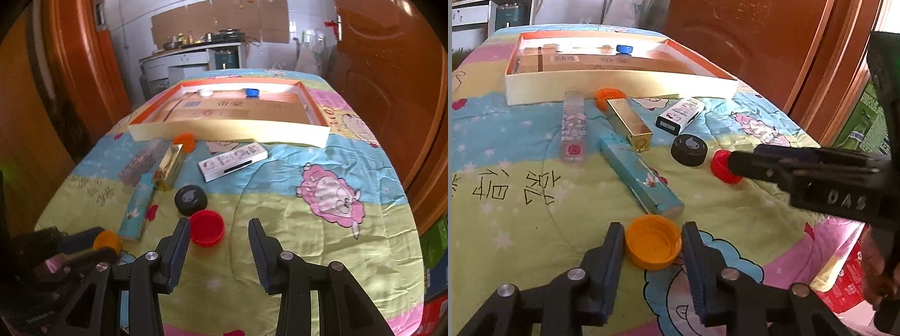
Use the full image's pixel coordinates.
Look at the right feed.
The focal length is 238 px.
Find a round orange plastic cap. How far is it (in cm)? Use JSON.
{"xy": [653, 242], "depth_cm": 12.0}
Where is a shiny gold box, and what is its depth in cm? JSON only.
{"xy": [628, 124], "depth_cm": 18.8}
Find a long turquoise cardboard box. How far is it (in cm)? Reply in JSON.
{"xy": [639, 174], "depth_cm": 15.6}
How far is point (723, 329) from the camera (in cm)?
9.7
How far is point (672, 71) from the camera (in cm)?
35.6
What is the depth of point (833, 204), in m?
0.09
